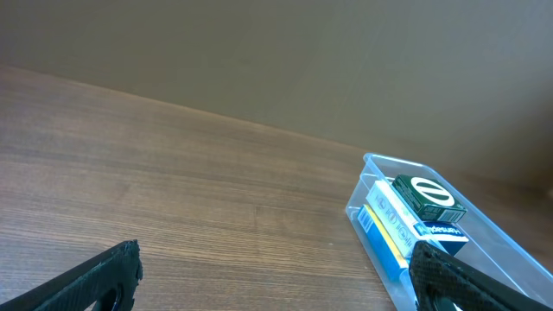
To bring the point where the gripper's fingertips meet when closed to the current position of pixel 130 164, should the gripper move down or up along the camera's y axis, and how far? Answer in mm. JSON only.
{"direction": "up", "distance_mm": 23}

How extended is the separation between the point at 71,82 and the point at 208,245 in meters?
0.444

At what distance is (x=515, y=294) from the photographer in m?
0.061

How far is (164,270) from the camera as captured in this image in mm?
266

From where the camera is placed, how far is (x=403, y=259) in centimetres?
30.6

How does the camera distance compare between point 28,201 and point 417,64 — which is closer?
point 28,201

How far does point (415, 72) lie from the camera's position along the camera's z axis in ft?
2.000

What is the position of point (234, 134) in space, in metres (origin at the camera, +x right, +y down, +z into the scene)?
(-0.084, -0.043, 0.551)

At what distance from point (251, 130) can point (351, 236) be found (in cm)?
29.7

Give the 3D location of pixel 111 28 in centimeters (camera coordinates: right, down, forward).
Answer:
(-29.6, -22.8, 49.4)

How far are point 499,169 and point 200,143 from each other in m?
0.840

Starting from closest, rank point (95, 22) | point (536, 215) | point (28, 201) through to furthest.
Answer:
point (28, 201)
point (95, 22)
point (536, 215)

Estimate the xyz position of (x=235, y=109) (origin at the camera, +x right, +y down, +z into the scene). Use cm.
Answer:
(-9.0, -10.1, 60.4)

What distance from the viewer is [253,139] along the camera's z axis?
555 millimetres

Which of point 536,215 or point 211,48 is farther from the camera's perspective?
point 536,215

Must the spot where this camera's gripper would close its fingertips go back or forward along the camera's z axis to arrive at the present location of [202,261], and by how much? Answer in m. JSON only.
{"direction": "forward", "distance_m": 0.193}

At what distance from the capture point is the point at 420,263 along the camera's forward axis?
8.9 centimetres

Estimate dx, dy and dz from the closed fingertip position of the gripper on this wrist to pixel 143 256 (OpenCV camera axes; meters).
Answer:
(-0.130, 0.064, 0.177)

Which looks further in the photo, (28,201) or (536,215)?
(536,215)

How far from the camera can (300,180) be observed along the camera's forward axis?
480mm

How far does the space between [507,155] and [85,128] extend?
99.6 cm

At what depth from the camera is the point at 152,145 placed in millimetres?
432

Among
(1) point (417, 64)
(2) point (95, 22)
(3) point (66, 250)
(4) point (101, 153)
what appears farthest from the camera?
(1) point (417, 64)

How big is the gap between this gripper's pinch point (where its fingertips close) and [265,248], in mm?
247

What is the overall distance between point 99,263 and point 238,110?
54.7cm

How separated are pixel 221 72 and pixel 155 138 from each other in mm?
196

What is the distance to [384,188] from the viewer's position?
35.1 centimetres
